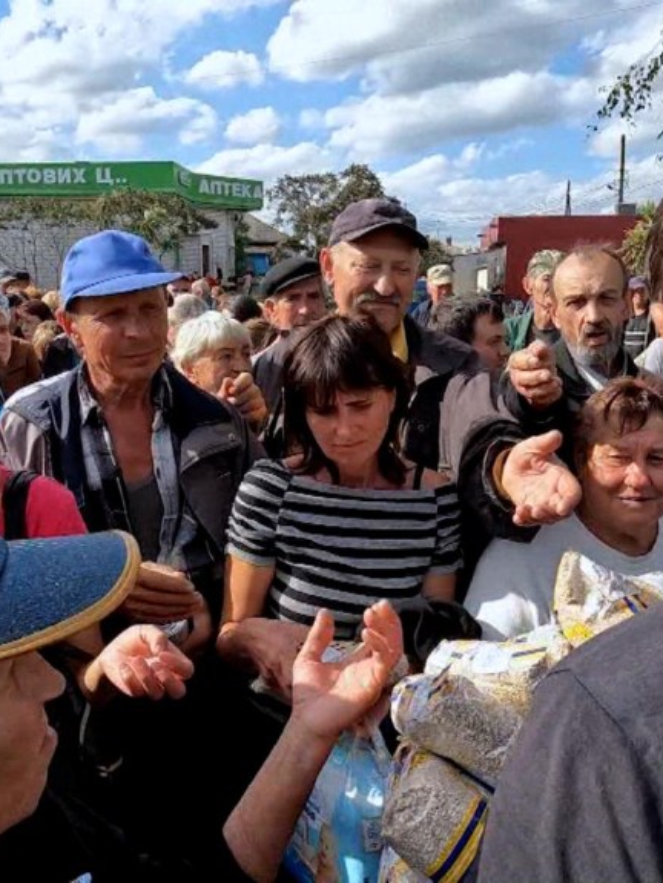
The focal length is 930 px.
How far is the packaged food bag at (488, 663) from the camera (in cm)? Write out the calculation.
Edge pixels: (422, 674), (570, 651)
True size ≈ 23.4 cm
Size in pixels = √((570 − 422)² + (674 − 651)²) = 150 px
Depth = focal length × true size ÷ size in pixels = 930 × 23.4 ÷ 150 = 145.1 cm
